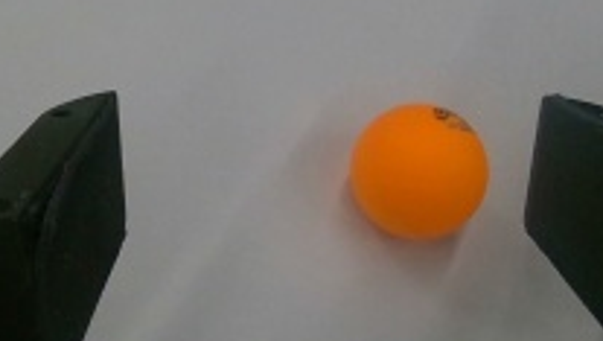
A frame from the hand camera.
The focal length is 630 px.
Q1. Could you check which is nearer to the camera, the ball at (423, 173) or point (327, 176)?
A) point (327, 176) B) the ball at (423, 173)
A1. B

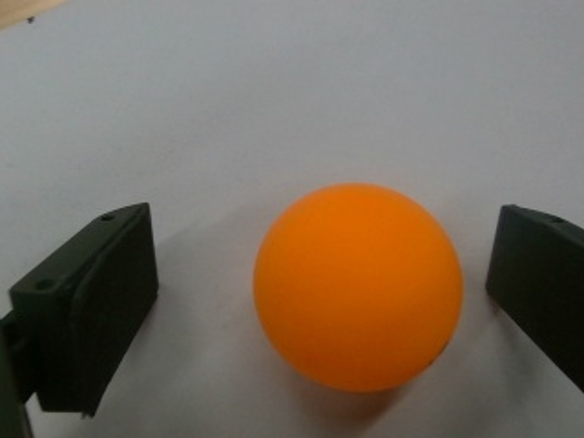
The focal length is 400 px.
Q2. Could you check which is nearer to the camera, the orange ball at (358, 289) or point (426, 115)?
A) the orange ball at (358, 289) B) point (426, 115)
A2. A

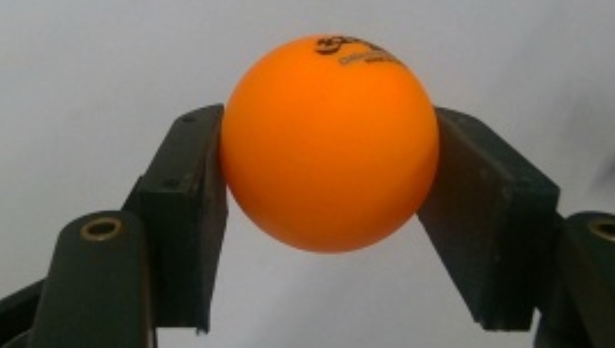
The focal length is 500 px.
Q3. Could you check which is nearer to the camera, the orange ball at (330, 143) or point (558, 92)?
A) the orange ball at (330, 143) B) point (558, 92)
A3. A

